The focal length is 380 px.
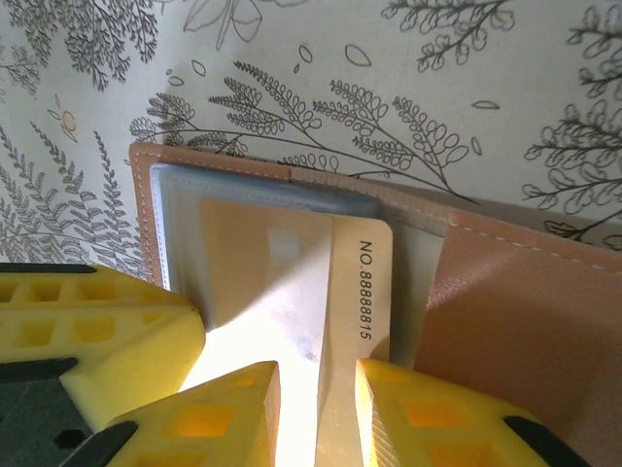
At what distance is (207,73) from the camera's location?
4.12 inches

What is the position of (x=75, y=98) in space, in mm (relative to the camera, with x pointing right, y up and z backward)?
(-87, 49, -137)

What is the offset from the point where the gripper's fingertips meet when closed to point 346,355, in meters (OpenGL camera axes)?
(0.007, 0.004, -0.003)

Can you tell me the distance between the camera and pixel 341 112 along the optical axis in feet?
0.293

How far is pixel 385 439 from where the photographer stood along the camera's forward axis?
0.200 feet

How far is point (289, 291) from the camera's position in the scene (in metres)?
0.098

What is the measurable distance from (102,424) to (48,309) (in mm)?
32

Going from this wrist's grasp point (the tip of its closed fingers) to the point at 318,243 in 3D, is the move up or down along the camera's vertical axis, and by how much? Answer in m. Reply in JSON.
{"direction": "up", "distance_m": 0.033}

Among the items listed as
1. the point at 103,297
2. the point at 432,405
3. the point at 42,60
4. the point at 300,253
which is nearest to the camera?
the point at 432,405

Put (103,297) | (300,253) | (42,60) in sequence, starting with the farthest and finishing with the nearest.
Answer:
(42,60), (103,297), (300,253)

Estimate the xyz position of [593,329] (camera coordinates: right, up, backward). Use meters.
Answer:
(0.050, -0.017, -0.068)

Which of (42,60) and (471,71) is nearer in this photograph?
(471,71)

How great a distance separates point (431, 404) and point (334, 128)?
0.207 feet

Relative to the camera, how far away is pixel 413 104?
0.265 feet

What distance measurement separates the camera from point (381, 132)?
8.6cm

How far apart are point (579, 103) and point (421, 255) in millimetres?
42

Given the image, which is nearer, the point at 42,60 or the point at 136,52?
the point at 136,52

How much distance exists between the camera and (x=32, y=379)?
0.077 metres

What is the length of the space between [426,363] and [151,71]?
11.3cm

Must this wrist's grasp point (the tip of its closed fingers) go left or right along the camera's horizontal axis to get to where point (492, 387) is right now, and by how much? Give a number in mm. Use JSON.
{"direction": "right", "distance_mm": 37}

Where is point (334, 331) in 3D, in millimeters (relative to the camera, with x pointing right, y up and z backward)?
(5, -25, -96)

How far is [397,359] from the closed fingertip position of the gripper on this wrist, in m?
0.021

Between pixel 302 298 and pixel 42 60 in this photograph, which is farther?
pixel 42 60

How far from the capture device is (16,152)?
0.559 ft

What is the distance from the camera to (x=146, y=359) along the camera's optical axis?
96 mm

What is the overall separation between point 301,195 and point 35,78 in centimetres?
12.9
